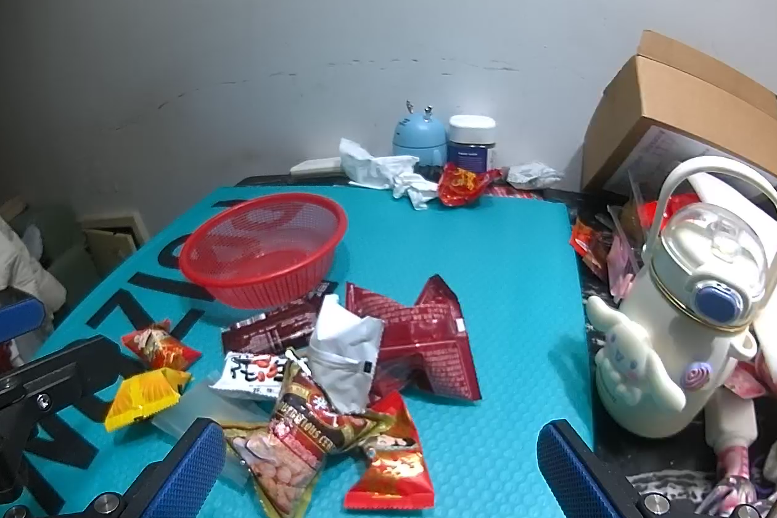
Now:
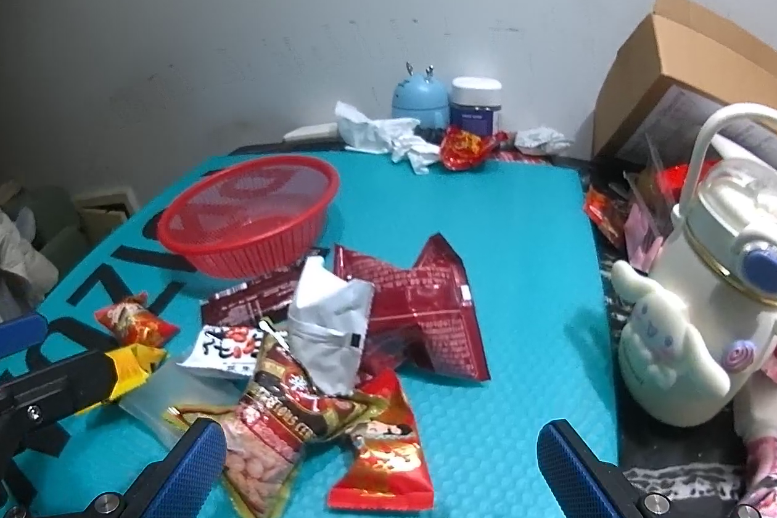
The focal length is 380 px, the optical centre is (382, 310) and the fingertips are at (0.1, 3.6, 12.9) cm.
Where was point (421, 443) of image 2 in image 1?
[423, 453]
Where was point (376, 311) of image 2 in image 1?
[385, 343]
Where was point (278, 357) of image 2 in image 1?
[302, 381]
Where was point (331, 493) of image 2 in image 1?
[347, 496]
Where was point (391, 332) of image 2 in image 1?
[397, 360]
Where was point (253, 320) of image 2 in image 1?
[273, 347]
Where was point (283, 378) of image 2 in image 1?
[308, 399]
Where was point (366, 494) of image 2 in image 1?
[377, 496]
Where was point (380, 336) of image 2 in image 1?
[387, 363]
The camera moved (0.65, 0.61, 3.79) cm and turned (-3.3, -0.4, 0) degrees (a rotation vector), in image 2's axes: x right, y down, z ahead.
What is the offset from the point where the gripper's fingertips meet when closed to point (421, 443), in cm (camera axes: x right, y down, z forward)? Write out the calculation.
Match in image 1: (423, 453)
Lens distortion: too large to triangulate
Depth ≈ 18.8 cm
Right of the camera ≈ 2.0 cm
Down from the camera ≈ 7.0 cm
From the fingertips = (right, down, depth) - fingertips = (2.0, 7.0, 18.8) - (0.1, 3.6, 12.9) = (1.9, 3.4, 5.9) cm
Is that point where the fingertips would close? no
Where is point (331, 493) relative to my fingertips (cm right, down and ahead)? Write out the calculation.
Match in image 1: (347, 496)
Lens distortion: too large to triangulate
Depth ≈ 17.7 cm
Right of the camera ≈ -2.6 cm
Down from the camera ≈ 9.4 cm
From the fingertips = (right, down, depth) - fingertips = (-2.6, 9.4, 17.7) - (0.1, 3.6, 12.9) = (-2.7, 5.8, 4.8) cm
Is that point where the fingertips would close? no
